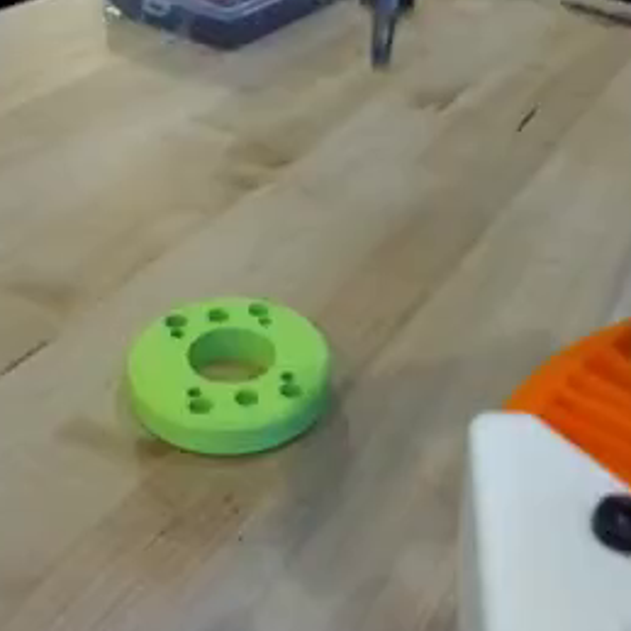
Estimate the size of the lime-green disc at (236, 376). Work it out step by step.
Actual size ≈ 8.4 cm
Edges: (127, 376), (327, 376)
Size in pixels = 327 - 127 = 200 px
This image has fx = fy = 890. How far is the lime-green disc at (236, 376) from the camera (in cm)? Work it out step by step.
Depth = focal length * actual size / size in pixels = 890 * 8.4 / 200 = 37.4 cm
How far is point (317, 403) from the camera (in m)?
0.390
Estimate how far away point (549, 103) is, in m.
0.702
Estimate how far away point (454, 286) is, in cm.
49.1
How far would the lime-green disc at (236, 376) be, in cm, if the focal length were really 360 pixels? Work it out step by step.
Depth = focal length * actual size / size in pixels = 360 * 8.4 / 200 = 15.1 cm
